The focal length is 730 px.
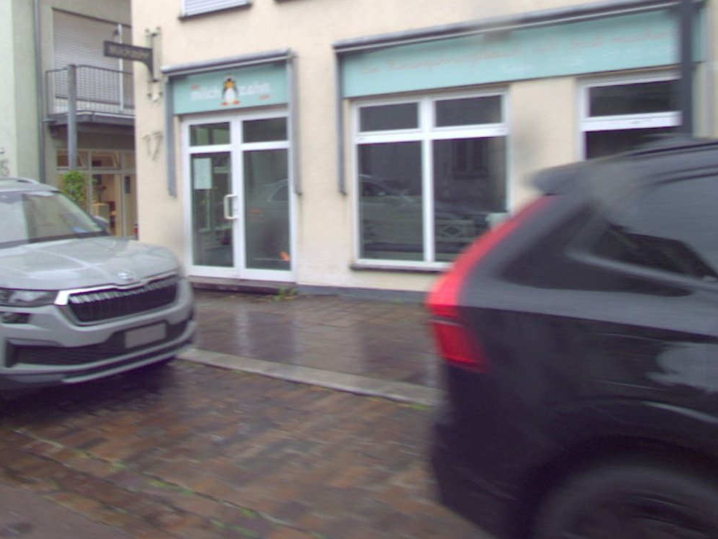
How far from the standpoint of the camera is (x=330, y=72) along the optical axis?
8886 mm

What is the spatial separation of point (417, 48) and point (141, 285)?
478 cm

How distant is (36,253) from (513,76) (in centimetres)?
526

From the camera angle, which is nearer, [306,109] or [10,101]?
[306,109]

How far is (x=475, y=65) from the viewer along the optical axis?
8098 millimetres

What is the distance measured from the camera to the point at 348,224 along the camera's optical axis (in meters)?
9.03

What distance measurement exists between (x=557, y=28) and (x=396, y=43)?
170cm

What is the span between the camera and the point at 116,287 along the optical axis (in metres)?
4.76

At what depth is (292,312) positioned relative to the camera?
9453mm

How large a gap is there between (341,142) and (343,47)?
111 cm

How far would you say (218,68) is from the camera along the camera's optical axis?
9315mm

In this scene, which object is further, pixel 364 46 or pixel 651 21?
pixel 364 46

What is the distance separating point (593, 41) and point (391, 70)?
7.21 ft

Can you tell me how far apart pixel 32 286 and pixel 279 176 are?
760 cm

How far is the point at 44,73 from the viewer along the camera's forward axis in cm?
1355

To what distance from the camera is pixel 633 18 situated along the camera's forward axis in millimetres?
7396

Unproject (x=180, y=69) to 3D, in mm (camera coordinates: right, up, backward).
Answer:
(-2448, 2663, -9583)

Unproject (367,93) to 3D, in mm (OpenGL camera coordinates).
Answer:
(92, 2046, -8681)

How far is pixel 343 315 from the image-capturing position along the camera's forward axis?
358 inches

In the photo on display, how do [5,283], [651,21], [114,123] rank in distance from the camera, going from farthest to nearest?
[114,123] → [651,21] → [5,283]

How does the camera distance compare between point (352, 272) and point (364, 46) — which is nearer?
point (364, 46)

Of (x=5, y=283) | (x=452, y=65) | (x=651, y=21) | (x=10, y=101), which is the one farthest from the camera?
(x=10, y=101)

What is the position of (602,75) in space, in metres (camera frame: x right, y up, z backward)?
(2.44, 1.92, -7.65)
